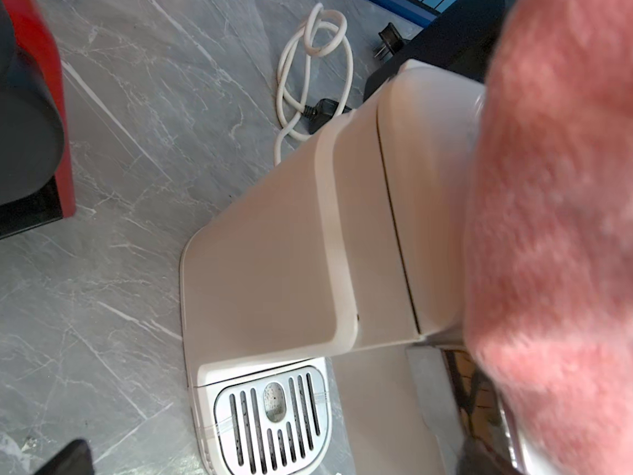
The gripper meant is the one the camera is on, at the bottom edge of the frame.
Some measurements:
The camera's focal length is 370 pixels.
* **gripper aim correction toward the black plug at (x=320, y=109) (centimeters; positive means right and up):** (5, 3)
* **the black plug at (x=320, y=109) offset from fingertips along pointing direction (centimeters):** 37
